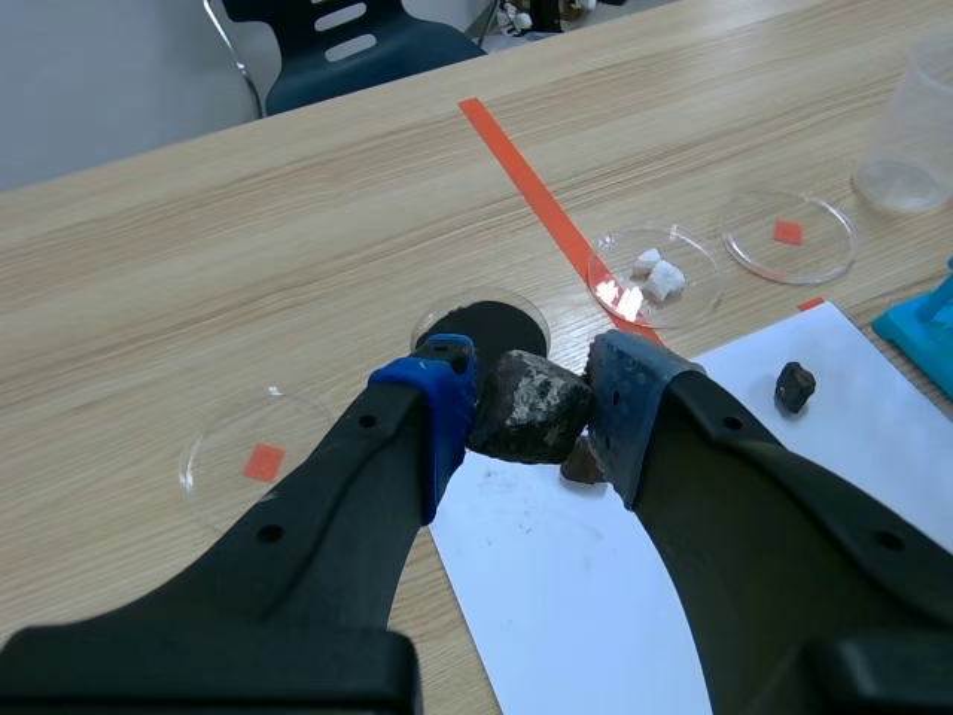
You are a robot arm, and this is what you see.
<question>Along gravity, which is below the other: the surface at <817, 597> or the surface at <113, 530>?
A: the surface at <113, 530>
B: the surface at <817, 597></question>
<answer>A</answer>
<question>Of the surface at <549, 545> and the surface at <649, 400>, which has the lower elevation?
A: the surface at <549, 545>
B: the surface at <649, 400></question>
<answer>A</answer>
